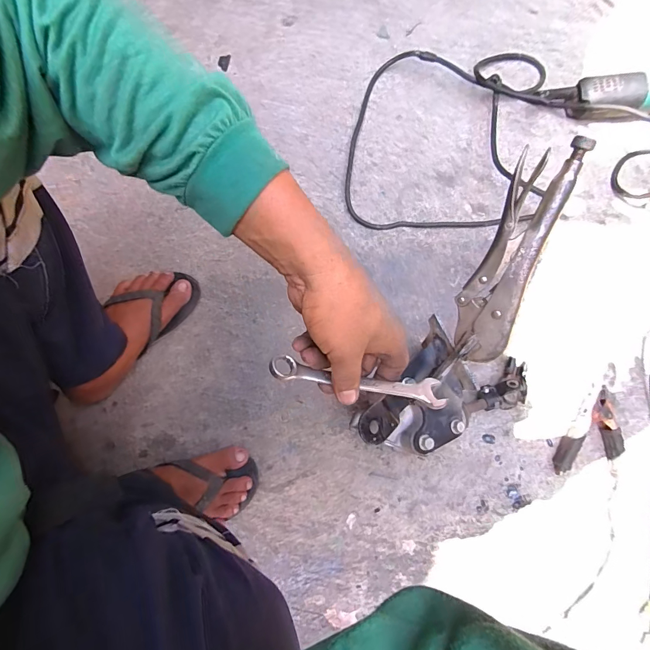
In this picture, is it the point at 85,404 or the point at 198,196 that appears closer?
the point at 198,196

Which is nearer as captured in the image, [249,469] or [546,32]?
[249,469]

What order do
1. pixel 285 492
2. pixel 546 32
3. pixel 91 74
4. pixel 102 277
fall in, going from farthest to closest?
pixel 546 32 > pixel 102 277 > pixel 285 492 > pixel 91 74

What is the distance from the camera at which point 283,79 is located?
2.265 ft

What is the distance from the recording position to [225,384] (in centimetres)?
58.4

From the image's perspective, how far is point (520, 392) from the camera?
21.59 inches

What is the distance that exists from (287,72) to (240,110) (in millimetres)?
571

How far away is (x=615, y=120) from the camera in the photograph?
675 mm

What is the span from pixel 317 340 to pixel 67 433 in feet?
1.829

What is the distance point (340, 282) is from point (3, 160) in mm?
212

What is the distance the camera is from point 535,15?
72.7cm

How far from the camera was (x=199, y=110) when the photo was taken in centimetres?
21.9

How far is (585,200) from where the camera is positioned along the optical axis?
0.647 metres

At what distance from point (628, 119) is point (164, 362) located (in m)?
0.929

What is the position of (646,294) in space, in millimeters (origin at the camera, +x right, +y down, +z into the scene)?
(543, -51, 624)

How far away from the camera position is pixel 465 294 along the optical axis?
1.254ft

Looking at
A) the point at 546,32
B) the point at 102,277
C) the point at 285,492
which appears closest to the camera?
the point at 285,492

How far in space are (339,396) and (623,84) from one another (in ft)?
2.465

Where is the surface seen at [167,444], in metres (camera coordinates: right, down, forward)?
(-0.245, 0.185, 0.573)

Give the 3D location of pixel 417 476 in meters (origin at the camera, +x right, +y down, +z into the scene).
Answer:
(0.141, 0.230, 0.560)

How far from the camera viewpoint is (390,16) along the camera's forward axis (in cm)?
71.8

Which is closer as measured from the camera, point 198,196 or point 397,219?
point 198,196

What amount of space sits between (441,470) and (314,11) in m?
0.864
